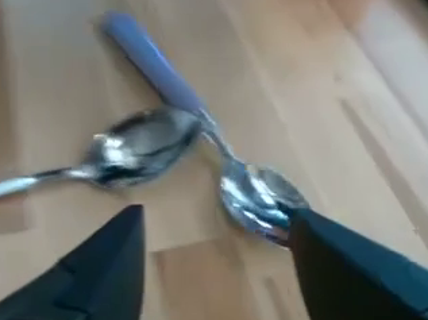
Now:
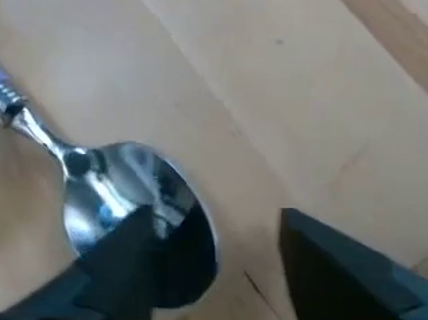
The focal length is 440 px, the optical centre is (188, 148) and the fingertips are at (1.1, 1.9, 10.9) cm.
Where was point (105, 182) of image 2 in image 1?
[261, 182]
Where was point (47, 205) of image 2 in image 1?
[205, 182]
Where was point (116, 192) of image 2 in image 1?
[268, 189]
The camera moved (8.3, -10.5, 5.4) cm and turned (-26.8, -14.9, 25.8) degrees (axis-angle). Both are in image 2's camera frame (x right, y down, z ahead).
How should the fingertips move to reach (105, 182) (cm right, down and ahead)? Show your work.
Match in image 1: (261, 182)
Lens distortion: small
With the camera's turn undone = (261, 182) rotated by (26.8, 14.9, -25.8) degrees = (356, -107)
Parallax in y = -107 − 182 = -289 px
Pixels from centre = -107 − 148 = -255 px
Depth = (focal length × move down − pixels from centre × move ahead) / parallax = (440 × (-10.5) − (-255) × 5.4) / (-289) = (-4620 − (-1377)) / (-289) = -3243 / (-289) = 11.2 cm
Right of the camera = (x − centre x) × depth / focal length = (105 − 188) × 11.2 / 440 = -2.1 cm
Down from the camera = (y − centre y) × depth / focal length = (182 − 148) × 11.2 / 440 = 0.9 cm
From the fingertips = (right, down, depth) − fingertips = (-2.1, 0.9, 11.2) − (1.1, 1.9, 10.9) = (-3.2, -1.0, 0.3) cm
Between the fingers? maybe
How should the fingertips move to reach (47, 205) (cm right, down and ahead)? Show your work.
Match in image 1: (205, 182)
Lens distortion: small
With the camera's turn undone = (205, 182) rotated by (26.8, 14.9, -25.8) degrees = (292, -72)
Parallax in y = -72 − 205 = -277 px
Pixels from centre = -72 − 148 = -220 px
Depth = (focal length × move down − pixels from centre × move ahead) / parallax = (440 × (-10.5) − (-220) × 5.4) / (-277) = (-4620 − (-1188)) / (-277) = -3432 / (-277) = 12.4 cm
Right of the camera = (x − centre x) × depth / focal length = (47 − 188) × 12.4 / 440 = -4.0 cm
Down from the camera = (y − centre y) × depth / focal length = (205 − 148) × 12.4 / 440 = 1.6 cm
From the fingertips = (right, down, depth) − fingertips = (-4.0, 1.6, 12.4) − (1.1, 1.9, 10.9) = (-5.1, -0.3, 1.5) cm
Between the fingers? no
